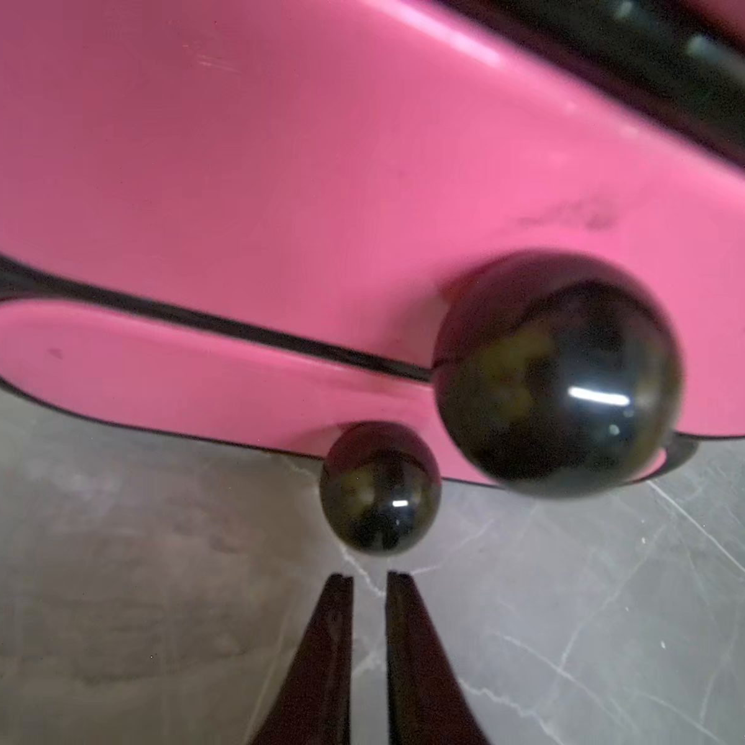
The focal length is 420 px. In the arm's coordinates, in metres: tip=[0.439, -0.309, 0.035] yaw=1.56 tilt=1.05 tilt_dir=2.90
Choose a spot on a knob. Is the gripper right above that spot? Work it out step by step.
Knob: at (379, 479)
Going straight down, the gripper lands at: (324, 603)
Offset right in the image ≈ -0.001 m
Offset up in the image ≈ 0.021 m
Image right, in the arm's axes = (cos(yaw), sin(yaw)) = (cos(1.56), sin(1.56)) = (0.011, 1.000)
Image up, in the arm's axes = (-sin(yaw), cos(yaw)) = (-1.000, 0.011)
Move = offset right × image right + offset up × image up = -0.001 × (0.011, 1.000) + 0.021 × (-1.000, 0.011) = (-0.021, -0.001) m
Goal = tip + move = (0.439, -0.309) + (-0.021, -0.001) = (0.418, -0.310) m
Length of the move = √((-0.021)² + (-0.001)²) = 0.021 m
Lined up (within 0.02 m)? 0.021 ≥ 0.02, so no
